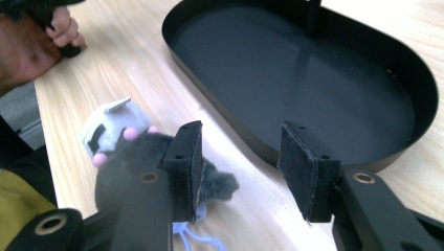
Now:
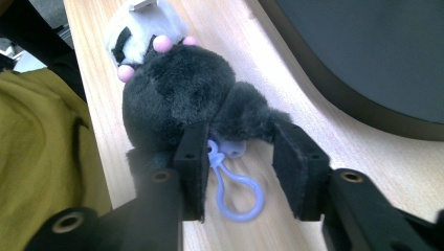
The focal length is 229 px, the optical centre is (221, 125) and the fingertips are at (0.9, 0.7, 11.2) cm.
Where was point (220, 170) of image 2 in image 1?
[186, 234]
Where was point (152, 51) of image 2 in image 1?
[122, 140]
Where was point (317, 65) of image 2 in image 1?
[251, 135]
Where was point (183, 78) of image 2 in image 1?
[149, 157]
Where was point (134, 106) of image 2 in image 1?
[108, 185]
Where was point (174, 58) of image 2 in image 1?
[140, 143]
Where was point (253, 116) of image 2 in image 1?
[206, 179]
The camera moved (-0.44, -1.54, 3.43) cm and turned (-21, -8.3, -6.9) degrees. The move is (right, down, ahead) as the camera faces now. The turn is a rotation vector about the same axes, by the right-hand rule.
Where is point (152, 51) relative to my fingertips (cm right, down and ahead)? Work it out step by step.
Same point in image 1: (122, 140)
Lens distortion: small
Without the rotation = (122, 140) rotated by (21, 8.3, 6.9) degrees = (160, 45)
Parallax in x = 160 - 152 = 8 px, too small to triangulate
Depth by eye: about 13.5 cm
Right of the camera = (x - centre x) * depth / focal length = (152 - 221) * 13.5 / 229 = -4.1 cm
Down from the camera = (y - centre y) * depth / focal length = (51 - 125) * 13.5 / 229 = -4.4 cm
Offset = (right, down, depth) - fingertips = (-4.1, -4.4, 13.5) - (0.9, 0.7, 11.2) = (-5.0, -5.1, 2.3) cm
If I closed now, would that point be between the fingertips? no
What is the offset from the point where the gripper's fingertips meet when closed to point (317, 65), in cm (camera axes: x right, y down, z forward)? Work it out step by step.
Same point in image 1: (251, 135)
Lens distortion: small
Without the rotation = (251, 135) rotated by (21, 8.3, 6.9) degrees = (292, 54)
Parallax in x = 292 - 317 = -25 px
Pixels from centre = 292 - 221 = 71 px
Depth = (focal length * move right - pixels from centre * move ahead) / parallax = (229 * (-0.44) - 71 * 3.43) / (-25) = (-100.76 - 243.53) / (-25) = -344.29 / (-25) = 13.8 cm
Right of the camera = (x - centre x) * depth / focal length = (317 - 221) * 13.8 / 229 = 5.8 cm
Down from the camera = (y - centre y) * depth / focal length = (65 - 125) * 13.8 / 229 = -3.6 cm
Offset = (right, down, depth) - fingertips = (5.8, -3.6, 13.8) - (0.9, 0.7, 11.2) = (4.9, -4.3, 2.6) cm
If I closed now, would that point be between the fingertips? no
